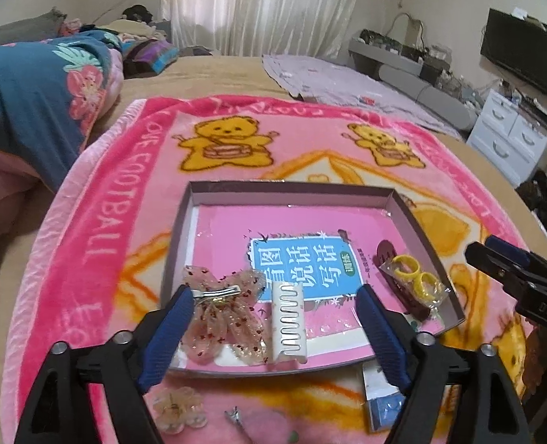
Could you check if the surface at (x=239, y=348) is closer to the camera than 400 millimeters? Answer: yep
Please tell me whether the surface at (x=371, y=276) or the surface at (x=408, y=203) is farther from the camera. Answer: the surface at (x=408, y=203)
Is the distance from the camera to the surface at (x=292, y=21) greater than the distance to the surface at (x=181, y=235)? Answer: yep
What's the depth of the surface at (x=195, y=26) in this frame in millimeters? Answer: 1782 millimeters
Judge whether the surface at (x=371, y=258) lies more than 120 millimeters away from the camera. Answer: yep
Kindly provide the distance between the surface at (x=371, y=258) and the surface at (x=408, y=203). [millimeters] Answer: 179 millimeters
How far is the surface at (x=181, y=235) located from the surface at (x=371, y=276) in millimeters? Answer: 222 millimeters
